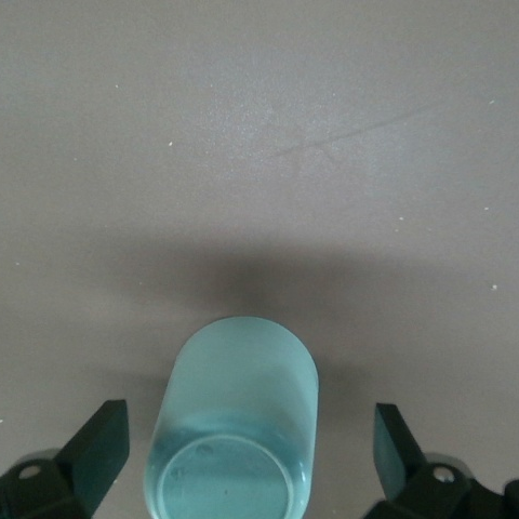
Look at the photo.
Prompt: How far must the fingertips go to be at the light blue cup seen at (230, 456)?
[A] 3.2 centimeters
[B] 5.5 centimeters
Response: A

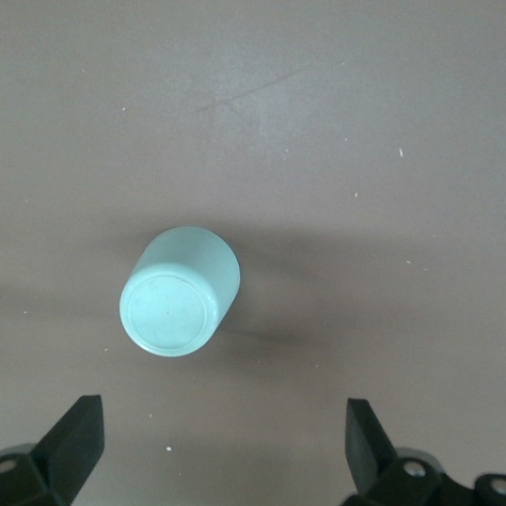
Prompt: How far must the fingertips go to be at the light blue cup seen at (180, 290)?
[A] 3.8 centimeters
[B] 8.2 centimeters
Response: B

